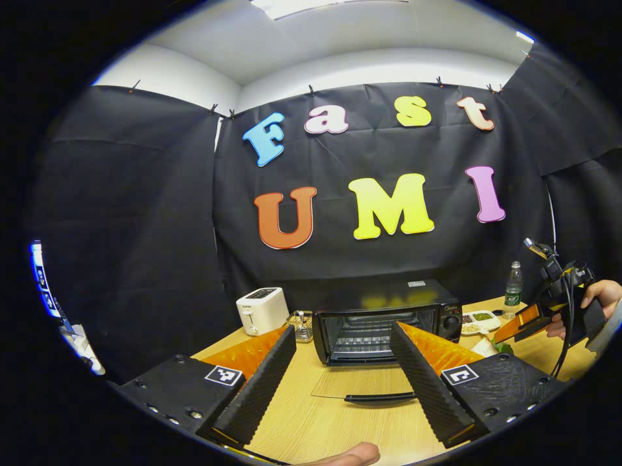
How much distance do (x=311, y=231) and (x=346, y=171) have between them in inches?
13.60

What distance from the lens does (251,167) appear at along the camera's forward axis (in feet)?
3.43

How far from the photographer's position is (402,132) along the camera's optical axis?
0.82m

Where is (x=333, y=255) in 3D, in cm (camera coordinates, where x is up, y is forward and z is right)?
(-10.9, 85.1, 9.1)

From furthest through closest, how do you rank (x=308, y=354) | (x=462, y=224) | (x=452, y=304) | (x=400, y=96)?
(x=400, y=96)
(x=462, y=224)
(x=308, y=354)
(x=452, y=304)

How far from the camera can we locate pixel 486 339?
31.7cm

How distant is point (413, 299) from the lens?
391 millimetres

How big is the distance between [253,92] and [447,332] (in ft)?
6.19

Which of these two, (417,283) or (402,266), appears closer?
(417,283)

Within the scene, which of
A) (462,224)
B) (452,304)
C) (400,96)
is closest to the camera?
(452,304)

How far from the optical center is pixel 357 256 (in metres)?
0.82

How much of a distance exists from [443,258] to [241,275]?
944 millimetres

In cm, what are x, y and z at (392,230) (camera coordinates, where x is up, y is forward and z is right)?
(1.1, 79.2, 32.8)

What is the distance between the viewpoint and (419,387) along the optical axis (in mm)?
65

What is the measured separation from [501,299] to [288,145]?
1276 mm

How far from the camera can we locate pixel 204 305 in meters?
0.85

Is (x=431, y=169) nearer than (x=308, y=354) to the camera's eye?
No

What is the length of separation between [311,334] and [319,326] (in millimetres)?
229

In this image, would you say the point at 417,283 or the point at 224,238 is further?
the point at 224,238

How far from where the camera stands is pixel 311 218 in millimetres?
903

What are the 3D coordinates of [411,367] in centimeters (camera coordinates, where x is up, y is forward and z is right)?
(-8.6, 8.2, 5.2)

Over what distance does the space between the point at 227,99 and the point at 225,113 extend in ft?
0.66

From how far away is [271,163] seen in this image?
3.331 ft
